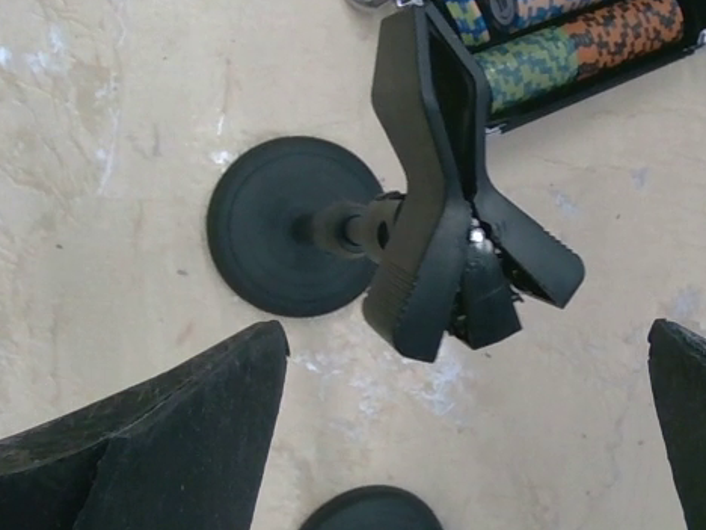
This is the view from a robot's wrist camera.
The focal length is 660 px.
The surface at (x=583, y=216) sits 461 millimeters from the camera.
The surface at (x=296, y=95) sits 410 millimeters from the camera.
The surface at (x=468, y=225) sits 145 millimeters from the camera.
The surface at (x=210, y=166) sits 402 millimeters from the camera.
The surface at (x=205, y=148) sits 400 millimeters from the camera.
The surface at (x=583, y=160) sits 458 millimeters from the camera.
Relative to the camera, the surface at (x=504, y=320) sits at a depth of 157 millimeters.
